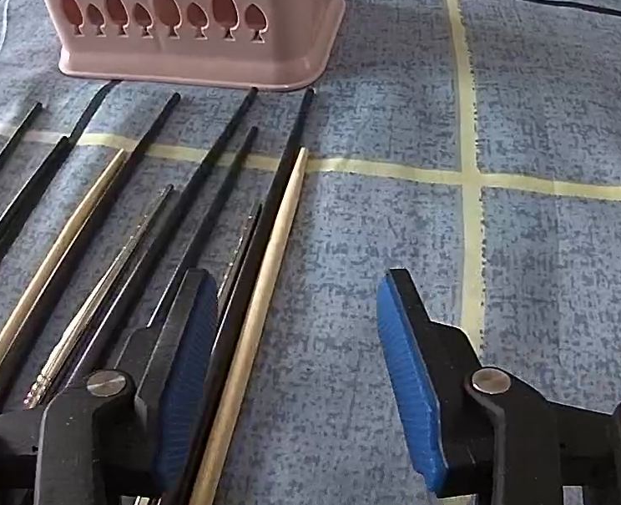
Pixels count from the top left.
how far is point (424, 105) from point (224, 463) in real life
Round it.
approx. 16 centimetres
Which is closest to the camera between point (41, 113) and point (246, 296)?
point (246, 296)
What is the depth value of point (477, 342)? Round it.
approx. 15 centimetres
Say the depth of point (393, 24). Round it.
approx. 25 centimetres
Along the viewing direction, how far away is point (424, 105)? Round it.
approx. 21 centimetres
